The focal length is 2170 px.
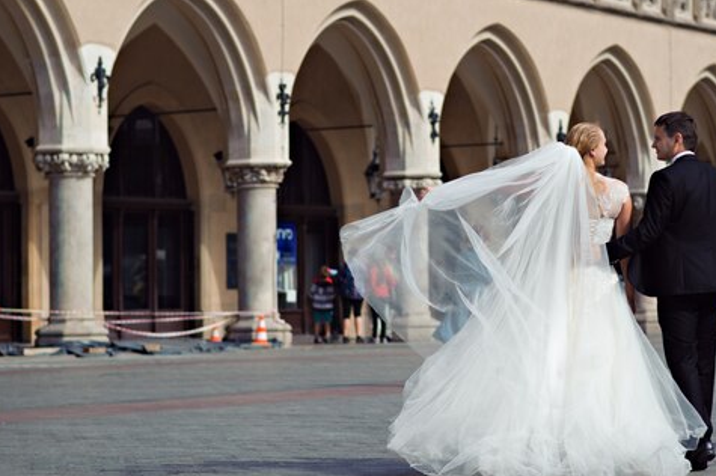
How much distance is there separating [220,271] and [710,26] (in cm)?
1240

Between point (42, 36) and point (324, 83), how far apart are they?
12.2 metres

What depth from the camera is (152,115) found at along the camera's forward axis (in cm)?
3811

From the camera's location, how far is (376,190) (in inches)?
1539

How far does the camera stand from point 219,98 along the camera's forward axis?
33.1 metres

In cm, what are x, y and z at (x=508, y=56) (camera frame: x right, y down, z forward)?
(270, -326, 3880)

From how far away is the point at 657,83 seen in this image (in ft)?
140

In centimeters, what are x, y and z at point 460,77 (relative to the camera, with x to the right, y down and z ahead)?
(190, -298, 4015)

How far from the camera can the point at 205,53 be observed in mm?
32785

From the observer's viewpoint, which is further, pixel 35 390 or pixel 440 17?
pixel 440 17

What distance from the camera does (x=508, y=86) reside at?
39.2 meters

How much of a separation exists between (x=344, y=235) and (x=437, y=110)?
24.5 metres

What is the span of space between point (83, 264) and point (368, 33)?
7836mm

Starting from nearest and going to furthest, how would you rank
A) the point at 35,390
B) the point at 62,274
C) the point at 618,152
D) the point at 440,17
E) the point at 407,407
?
the point at 407,407, the point at 35,390, the point at 62,274, the point at 440,17, the point at 618,152

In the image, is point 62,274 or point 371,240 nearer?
point 371,240

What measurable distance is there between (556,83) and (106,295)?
918 centimetres

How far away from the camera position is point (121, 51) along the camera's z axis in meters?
36.8

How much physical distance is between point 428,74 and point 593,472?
25.7m

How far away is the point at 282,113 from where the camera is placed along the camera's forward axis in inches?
1308

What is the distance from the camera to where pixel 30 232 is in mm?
35605

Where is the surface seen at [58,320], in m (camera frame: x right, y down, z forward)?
(-4.06, 1.11, 29.37)

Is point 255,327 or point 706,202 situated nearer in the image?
point 706,202

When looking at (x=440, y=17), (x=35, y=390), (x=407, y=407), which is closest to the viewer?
(x=407, y=407)
